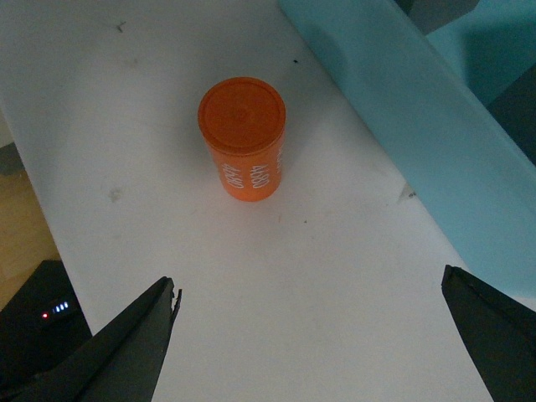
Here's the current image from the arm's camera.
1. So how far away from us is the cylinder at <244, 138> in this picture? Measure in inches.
6.5
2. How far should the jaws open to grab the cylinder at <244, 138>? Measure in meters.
0.039
